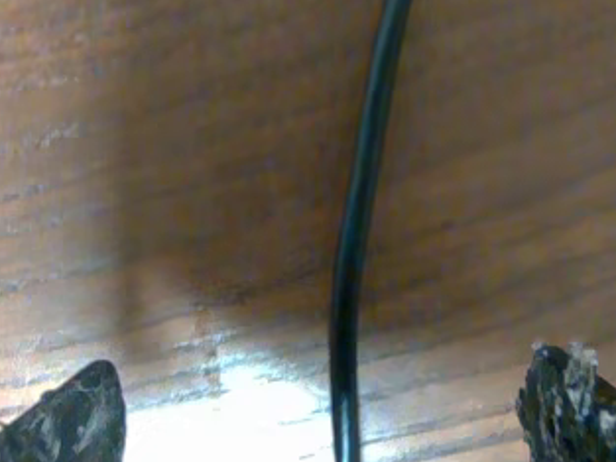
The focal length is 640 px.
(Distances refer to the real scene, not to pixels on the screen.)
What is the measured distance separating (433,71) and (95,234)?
6.6cm

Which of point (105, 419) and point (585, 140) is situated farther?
point (585, 140)

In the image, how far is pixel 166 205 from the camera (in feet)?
0.372

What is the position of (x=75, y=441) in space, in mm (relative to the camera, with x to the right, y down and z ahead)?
(-29, 26, 81)

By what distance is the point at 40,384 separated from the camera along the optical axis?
118 mm

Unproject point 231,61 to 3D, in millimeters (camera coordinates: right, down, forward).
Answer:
(-13, -30, 110)

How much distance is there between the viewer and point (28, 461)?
0.228 ft

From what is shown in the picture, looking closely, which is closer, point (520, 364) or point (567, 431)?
point (567, 431)

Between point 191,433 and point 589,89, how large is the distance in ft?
0.311

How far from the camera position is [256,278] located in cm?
11.5

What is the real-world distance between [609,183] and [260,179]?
6.2cm

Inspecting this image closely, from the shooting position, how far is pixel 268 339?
0.117 meters

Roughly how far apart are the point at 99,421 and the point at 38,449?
0.018 meters

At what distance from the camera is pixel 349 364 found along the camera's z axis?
11.7 cm

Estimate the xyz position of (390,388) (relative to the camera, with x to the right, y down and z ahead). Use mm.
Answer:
(15, 29, 119)

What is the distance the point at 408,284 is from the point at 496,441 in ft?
0.113

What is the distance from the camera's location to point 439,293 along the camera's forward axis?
116mm

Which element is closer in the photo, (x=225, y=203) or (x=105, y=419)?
(x=105, y=419)

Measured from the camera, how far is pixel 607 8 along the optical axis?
0.109 m

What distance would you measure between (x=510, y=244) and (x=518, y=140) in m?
0.019

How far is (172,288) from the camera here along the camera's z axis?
4.55 inches
